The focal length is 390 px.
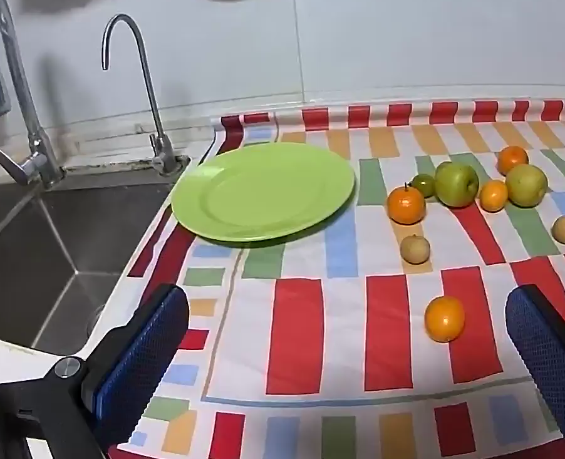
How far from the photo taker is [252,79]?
59.6 centimetres

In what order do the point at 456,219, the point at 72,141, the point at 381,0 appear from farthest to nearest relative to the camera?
the point at 72,141 → the point at 381,0 → the point at 456,219

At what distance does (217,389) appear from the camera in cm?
26.8

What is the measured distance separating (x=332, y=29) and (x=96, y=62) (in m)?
0.432

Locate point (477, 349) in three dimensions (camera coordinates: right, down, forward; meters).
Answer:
(0.141, 0.095, 0.253)

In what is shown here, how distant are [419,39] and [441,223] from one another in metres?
0.328

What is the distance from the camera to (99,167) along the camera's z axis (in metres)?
0.651

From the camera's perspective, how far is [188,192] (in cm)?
47.4

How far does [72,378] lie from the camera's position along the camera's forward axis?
0.072 m

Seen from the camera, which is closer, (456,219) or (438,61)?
(456,219)

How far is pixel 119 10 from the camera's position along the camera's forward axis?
0.540m

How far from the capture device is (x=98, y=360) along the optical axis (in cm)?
7.9

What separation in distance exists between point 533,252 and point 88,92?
75.5cm

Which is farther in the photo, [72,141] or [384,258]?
[72,141]

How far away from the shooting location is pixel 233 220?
0.429m

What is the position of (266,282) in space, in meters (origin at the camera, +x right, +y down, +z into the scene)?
(-0.015, 0.048, 0.349)

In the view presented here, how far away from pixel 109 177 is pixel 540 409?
2.198 ft

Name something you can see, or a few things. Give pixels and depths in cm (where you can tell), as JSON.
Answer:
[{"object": "empty green plate", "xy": [264, 196], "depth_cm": 46.1}, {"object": "small dark green fruit", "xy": [422, 184], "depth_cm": 40.9}, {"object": "striped cloth", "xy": [389, 353], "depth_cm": 27.0}, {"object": "steel sink", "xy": [7, 259]}]
